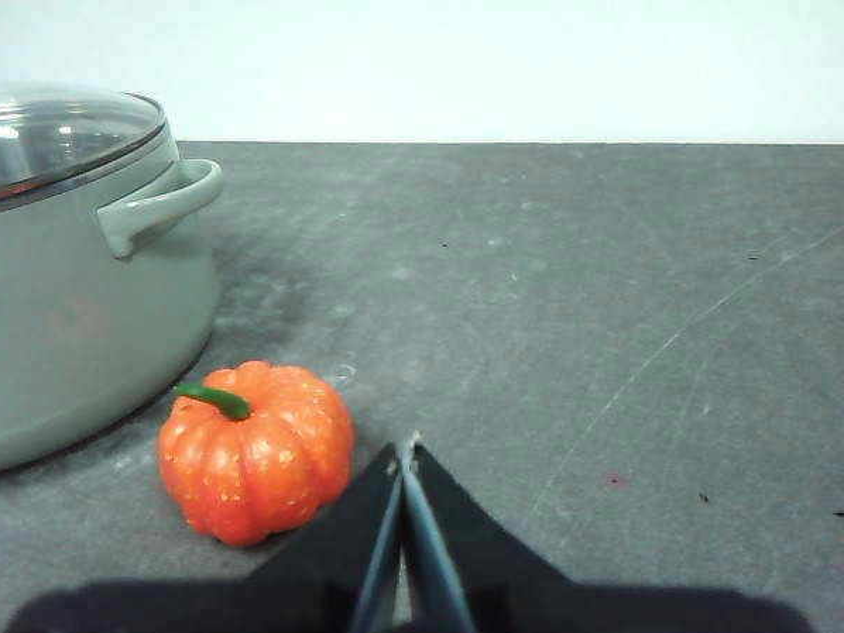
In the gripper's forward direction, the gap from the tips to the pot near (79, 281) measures 162 mm.
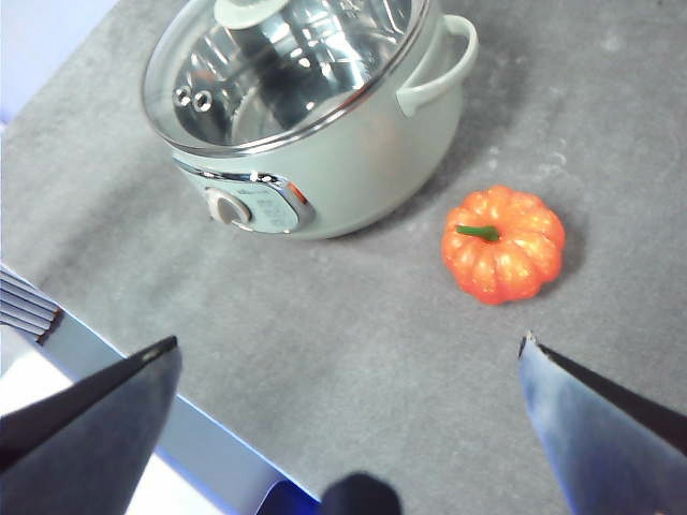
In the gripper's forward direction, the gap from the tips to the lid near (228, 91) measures 380 mm.
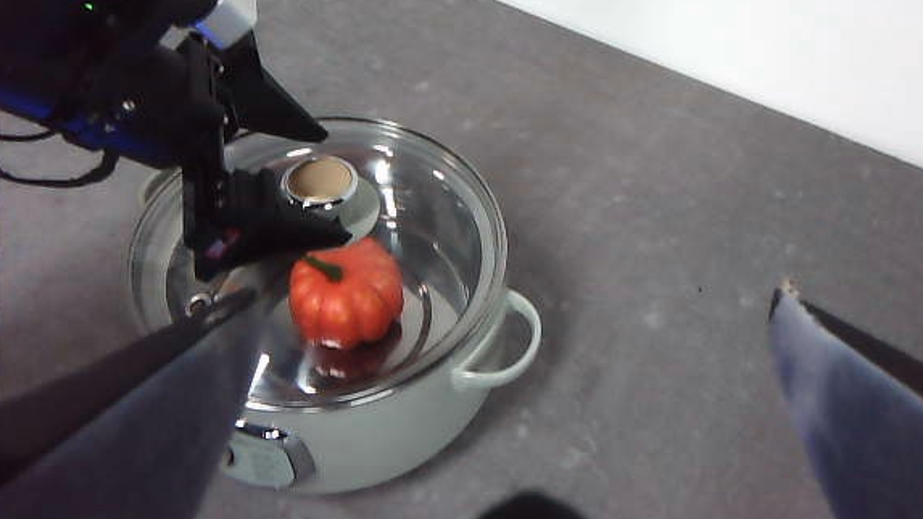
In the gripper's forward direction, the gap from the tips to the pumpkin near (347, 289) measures 314 mm.
